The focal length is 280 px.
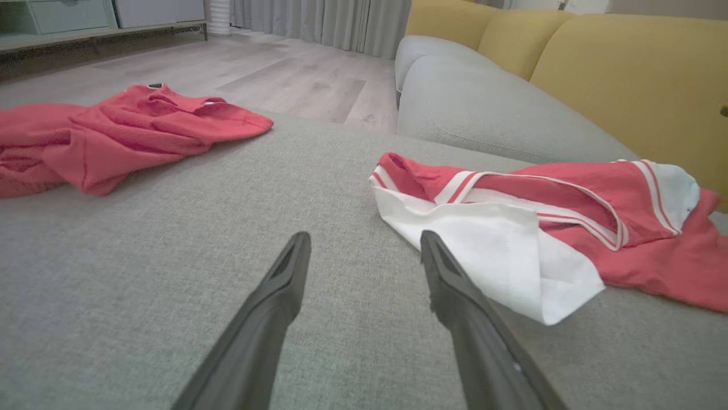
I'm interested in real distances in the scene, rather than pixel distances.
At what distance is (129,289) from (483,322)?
16.9cm

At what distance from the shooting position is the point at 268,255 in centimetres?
17.0

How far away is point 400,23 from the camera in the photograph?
3050 mm

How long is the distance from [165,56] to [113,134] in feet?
7.26

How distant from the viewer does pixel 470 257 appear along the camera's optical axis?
6.52 inches

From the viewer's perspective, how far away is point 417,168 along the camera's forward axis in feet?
0.69

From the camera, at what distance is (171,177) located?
0.21 m

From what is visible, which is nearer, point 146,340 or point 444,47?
point 146,340

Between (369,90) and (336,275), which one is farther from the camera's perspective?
(369,90)

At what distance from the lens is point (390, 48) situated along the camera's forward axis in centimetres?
319.3

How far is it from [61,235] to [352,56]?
329.7 cm

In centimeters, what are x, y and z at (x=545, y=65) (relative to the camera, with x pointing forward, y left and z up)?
(127.5, -85.2, 71.4)

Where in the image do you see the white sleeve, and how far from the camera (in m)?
[489, 250], 0.167 m

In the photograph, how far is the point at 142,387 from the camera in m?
0.11

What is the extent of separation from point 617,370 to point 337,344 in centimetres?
15.4

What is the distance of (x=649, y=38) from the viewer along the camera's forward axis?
74.5 cm

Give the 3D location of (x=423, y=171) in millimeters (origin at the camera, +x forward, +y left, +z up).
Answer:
(210, -45, 35)

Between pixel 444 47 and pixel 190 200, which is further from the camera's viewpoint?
pixel 444 47
